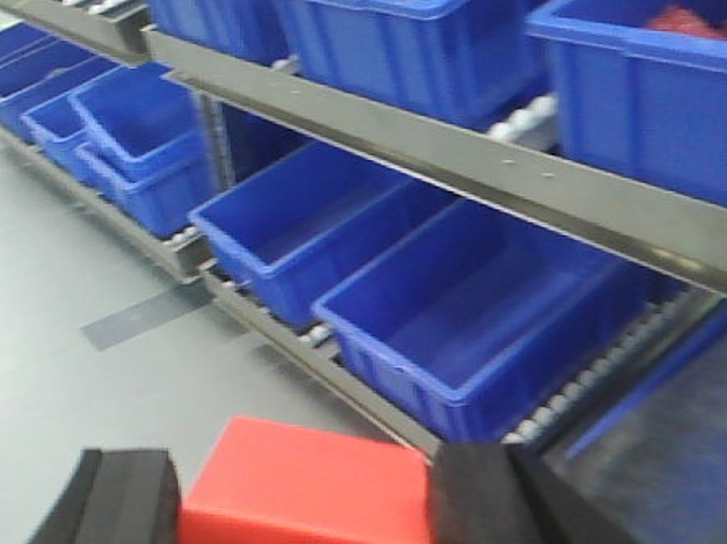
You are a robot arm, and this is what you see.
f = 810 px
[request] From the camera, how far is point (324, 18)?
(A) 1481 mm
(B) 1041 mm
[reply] B
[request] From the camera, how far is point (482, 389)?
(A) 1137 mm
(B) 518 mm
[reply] A
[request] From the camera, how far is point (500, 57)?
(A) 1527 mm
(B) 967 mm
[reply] B
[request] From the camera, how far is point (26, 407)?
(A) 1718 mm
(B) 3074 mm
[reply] A
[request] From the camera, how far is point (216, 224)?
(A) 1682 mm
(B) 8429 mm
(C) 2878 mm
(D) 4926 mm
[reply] A
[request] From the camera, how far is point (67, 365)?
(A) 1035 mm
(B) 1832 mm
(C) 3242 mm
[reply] B
